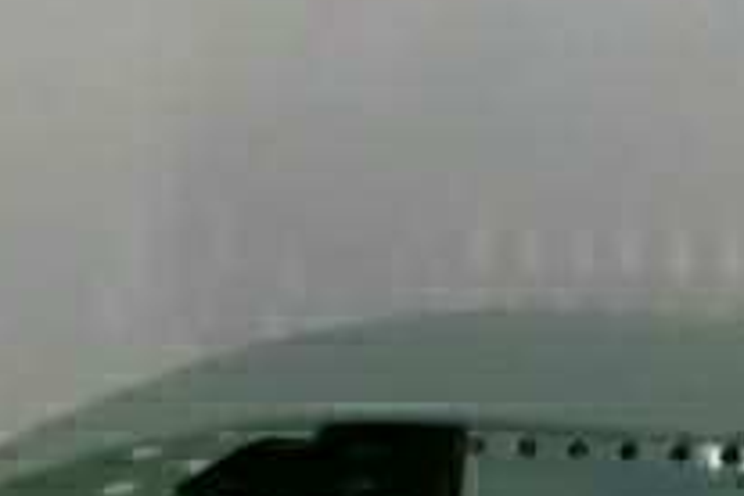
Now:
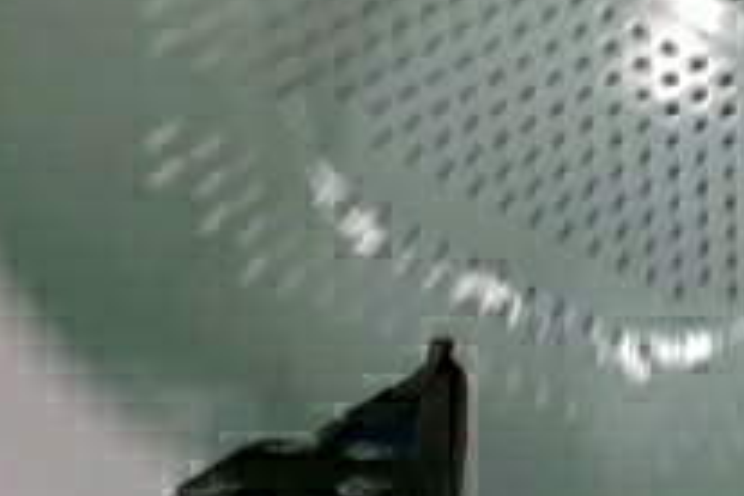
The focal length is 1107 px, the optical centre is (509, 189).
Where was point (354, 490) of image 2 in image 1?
on the gripper
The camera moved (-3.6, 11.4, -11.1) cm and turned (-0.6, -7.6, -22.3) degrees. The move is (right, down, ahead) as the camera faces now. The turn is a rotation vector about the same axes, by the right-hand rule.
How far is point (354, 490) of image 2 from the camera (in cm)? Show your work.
In image 1: it moves with the camera, so can't triangulate
Depth by eye ≈ 11.5 cm
